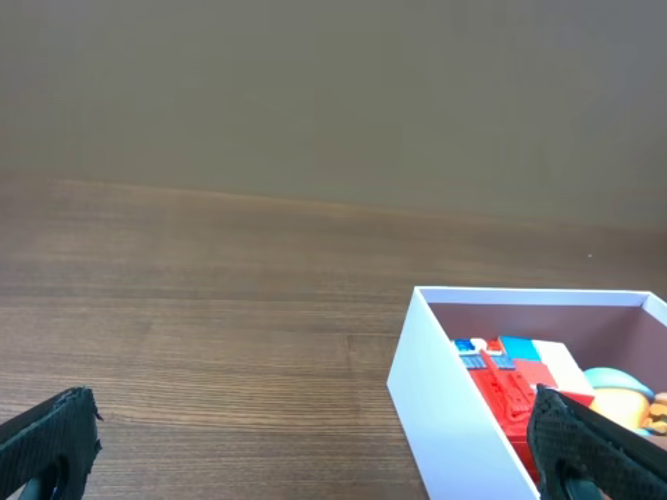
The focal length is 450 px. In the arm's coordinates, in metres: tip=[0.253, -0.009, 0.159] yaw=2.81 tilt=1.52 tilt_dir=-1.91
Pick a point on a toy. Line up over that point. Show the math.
Toy: pixel (624, 396)
Going straight down, the gripper lands: below the image
Error right in the image ≈ 0.222 m
Error up in the image ≈ 0.143 m
Image right, in the arm's axes = (cos(yaw), sin(yaw)) = (cos(2.81), sin(2.81)) = (-0.946, 0.326)
Image up, in the arm's axes = (-sin(yaw), cos(yaw)) = (-0.326, -0.946)
Move = error right × image right + error up × image up = 0.222 × (-0.946, 0.326) + 0.143 × (-0.326, -0.946) = (-0.257, -0.063) m
New position = tip + move = (0.253, -0.009) + (-0.257, -0.063) = (-0.004, -0.072) m
Length of the move = √((-0.257)² + (-0.063)²) = 0.265 m
Lined up before the move (within 0.02 m)? 0.265 ≥ 0.02, so no
